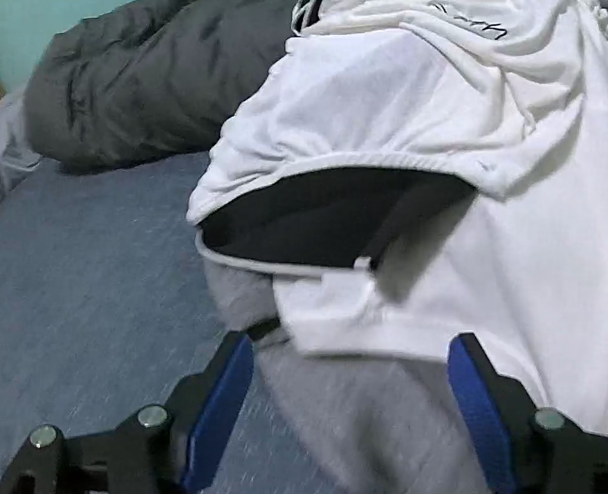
Depth of the grey garment at <390, 441> from the viewer?
[a] 13 inches [b] 7 inches
b

Of pixel <556, 277> and pixel <145, 96>, which one is farther from the camera?
[a] pixel <145, 96> [b] pixel <556, 277>
a

Given pixel <127, 193> and pixel <329, 190>, return the one closer to the camera.
[a] pixel <127, 193> [b] pixel <329, 190>
b

